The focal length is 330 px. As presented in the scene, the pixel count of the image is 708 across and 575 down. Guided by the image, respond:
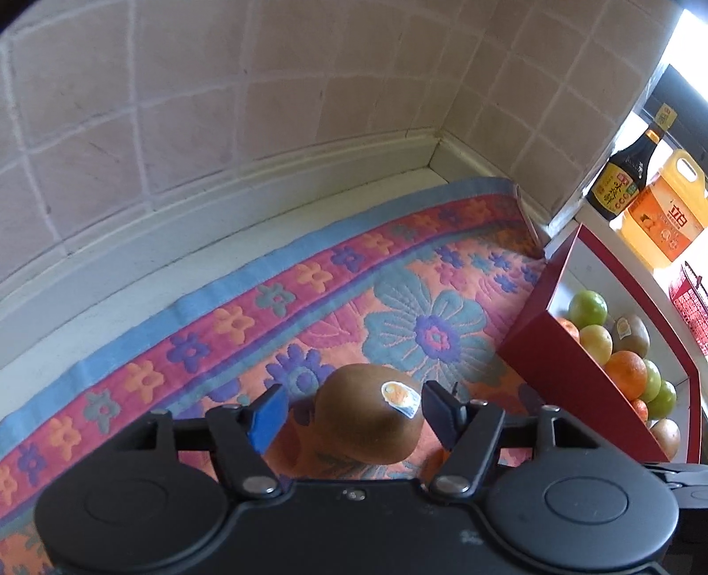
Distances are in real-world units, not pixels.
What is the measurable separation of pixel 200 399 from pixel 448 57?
1.343 feet

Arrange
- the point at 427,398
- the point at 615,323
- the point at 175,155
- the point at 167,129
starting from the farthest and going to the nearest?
1. the point at 615,323
2. the point at 175,155
3. the point at 167,129
4. the point at 427,398

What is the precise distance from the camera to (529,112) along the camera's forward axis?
0.296 meters

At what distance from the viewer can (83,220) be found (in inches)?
6.26

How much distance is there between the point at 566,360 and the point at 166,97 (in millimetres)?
339

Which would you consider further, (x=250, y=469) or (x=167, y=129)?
(x=167, y=129)

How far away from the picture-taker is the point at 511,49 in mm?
261

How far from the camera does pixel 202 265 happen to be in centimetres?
24.4

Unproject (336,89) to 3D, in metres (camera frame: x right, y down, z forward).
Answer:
(-0.017, -0.190, 0.234)

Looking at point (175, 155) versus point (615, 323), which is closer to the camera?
point (175, 155)

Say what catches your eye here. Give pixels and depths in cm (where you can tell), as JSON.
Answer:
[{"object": "yellow oil jug", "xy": [659, 221]}, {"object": "floral mat", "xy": [398, 274], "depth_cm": 28.8}, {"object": "brown kiwi", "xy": [370, 425], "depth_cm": 16.4}, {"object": "red basket", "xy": [690, 310]}, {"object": "dark sauce bottle", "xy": [620, 177], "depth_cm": 40.4}]

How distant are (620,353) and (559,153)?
0.767 feet

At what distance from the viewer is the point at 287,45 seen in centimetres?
17.0

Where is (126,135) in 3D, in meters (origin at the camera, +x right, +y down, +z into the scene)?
(-0.141, -0.109, 0.144)

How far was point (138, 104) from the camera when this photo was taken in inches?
5.27

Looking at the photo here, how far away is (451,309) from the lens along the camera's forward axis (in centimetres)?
28.3

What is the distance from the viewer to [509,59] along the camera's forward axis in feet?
0.892

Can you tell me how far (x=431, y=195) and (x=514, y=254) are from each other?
12.2 cm
